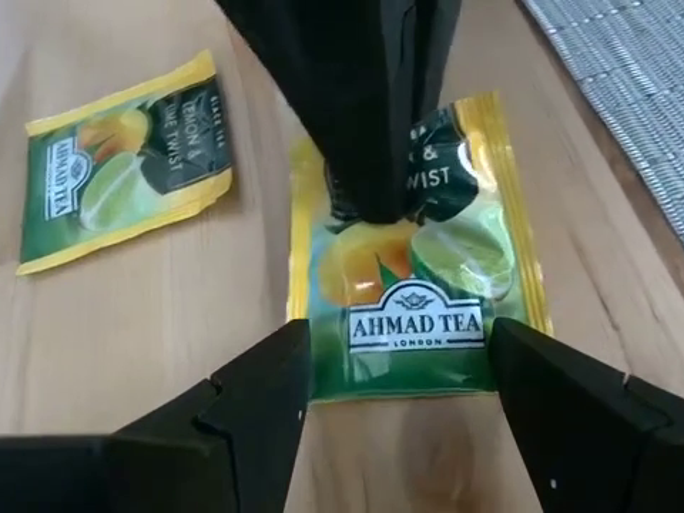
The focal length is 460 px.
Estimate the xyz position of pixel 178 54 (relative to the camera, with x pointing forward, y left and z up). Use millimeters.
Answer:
(170, 59, 73)

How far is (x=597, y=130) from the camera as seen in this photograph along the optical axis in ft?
0.39

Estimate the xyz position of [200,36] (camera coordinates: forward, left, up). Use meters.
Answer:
(0.172, 0.052, 0.081)

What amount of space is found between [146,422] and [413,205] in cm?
7.8

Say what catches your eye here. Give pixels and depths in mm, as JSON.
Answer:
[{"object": "tea packet", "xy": [409, 291], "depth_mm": 107}]

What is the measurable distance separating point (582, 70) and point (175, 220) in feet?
0.41

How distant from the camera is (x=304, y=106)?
10.7 centimetres

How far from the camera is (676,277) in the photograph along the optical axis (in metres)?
0.10

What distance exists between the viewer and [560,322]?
103 mm

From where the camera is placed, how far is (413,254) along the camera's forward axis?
0.11m

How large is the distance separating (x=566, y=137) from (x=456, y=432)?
0.269 ft

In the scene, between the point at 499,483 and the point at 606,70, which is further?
the point at 606,70

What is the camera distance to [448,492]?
0.315 feet

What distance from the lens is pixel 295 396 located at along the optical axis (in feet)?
0.29

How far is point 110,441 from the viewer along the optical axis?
0.116ft

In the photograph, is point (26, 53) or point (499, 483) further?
point (26, 53)

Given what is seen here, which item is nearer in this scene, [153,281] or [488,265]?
[488,265]

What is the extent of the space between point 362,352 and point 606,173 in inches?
3.05
